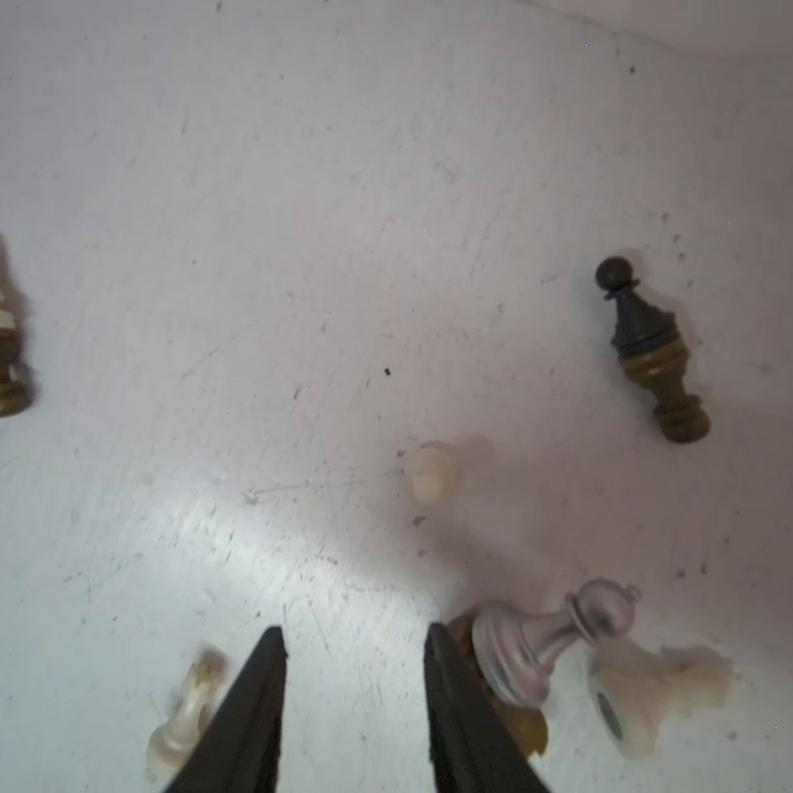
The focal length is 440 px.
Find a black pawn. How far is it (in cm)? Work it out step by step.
Pixel: (642, 343)
Edge pixels: (622, 257), (649, 351)
Span in the image = √((649 - 622)² + (351 - 257)²) = 98 px
Physical span ≈ 2.4 cm
Distance = focal length · physical span / span in the image = 440 · 2.4 / 98 = 10.8 cm
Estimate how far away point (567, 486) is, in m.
0.14
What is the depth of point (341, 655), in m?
0.15
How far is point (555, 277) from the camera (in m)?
0.13
